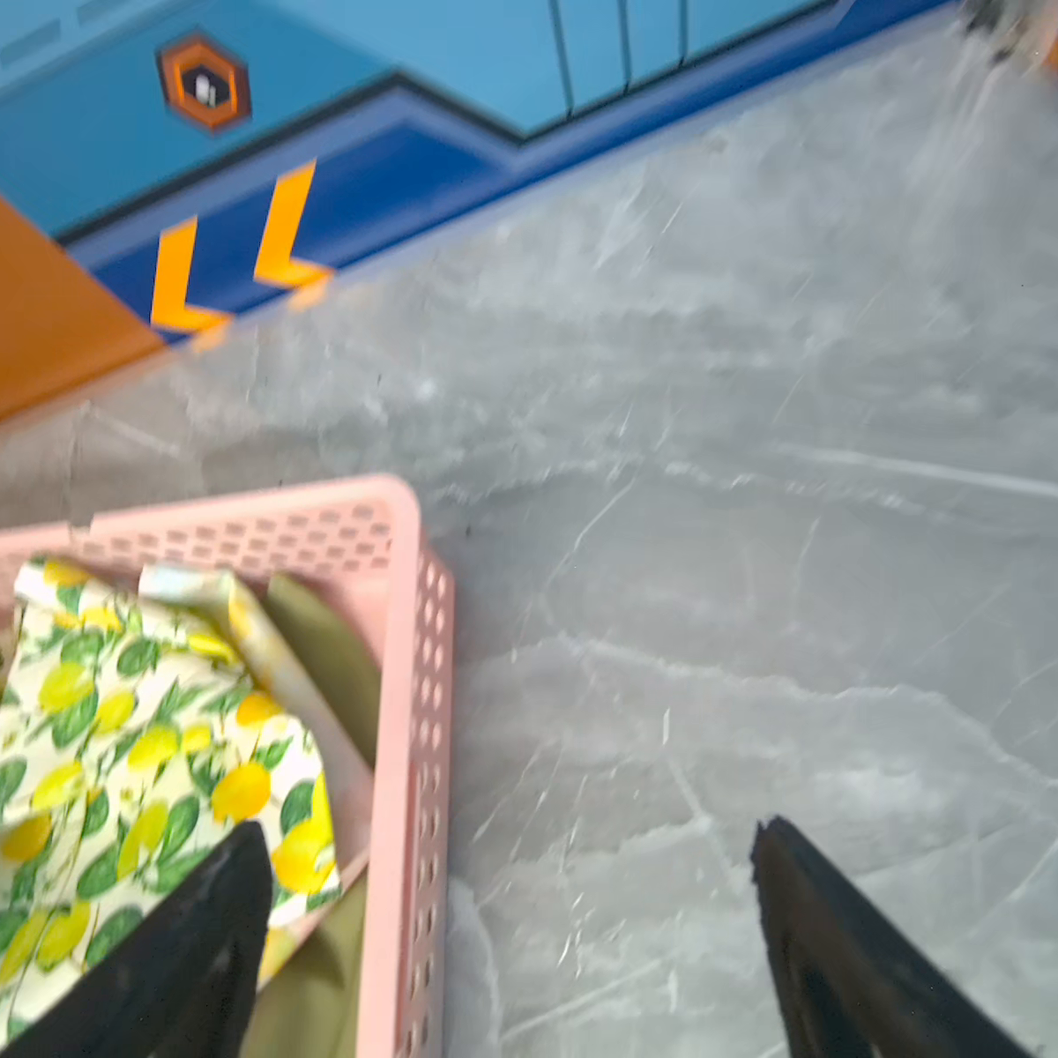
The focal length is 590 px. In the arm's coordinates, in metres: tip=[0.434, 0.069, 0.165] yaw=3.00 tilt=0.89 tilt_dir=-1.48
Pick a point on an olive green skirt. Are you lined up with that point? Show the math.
Olive green skirt: at (326, 659)
Spot straight below the gripper: (622, 815)
Error right in the picture ≈ -0.135 m
Error up in the picture ≈ 0.061 m
Picture right, in the arm's axes = (cos(yaw), sin(yaw)) = (cos(3.00), sin(3.00)) = (-0.990, 0.141)
Picture up, in the arm's axes = (-sin(yaw), cos(yaw)) = (-0.141, -0.990)
Move = error right * picture right + error up * picture up = -0.135 * (-0.990, 0.141) + 0.061 * (-0.141, -0.990) = (0.125, -0.079) m
New position = tip + move = (0.434, 0.069) + (0.125, -0.079) = (0.559, -0.010) m
Length of the move = sqrt(0.125^2 + (-0.079)^2) = 0.148 m
Lined up (within 0.02 m)? 0.148 >= 0.02, so no
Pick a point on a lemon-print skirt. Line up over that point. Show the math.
Lemon-print skirt: at (97, 752)
Spot straight below the gripper: (622, 815)
Error right in the picture ≈ -0.208 m
Error up in the picture ≈ 0.019 m
Picture right, in the arm's axes = (cos(yaw), sin(yaw)) = (cos(3.00), sin(3.00)) = (-0.990, 0.141)
Picture up, in the arm's axes = (-sin(yaw), cos(yaw)) = (-0.141, -0.990)
Move = error right * picture right + error up * picture up = -0.208 * (-0.990, 0.141) + 0.019 * (-0.141, -0.990) = (0.203, -0.048) m
New position = tip + move = (0.434, 0.069) + (0.203, -0.048) = (0.637, 0.021) m
Length of the move = sqrt(0.203^2 + (-0.048)^2) = 0.209 m
Lined up to begin with (within 0.02 m)? 0.209 >= 0.02, so no
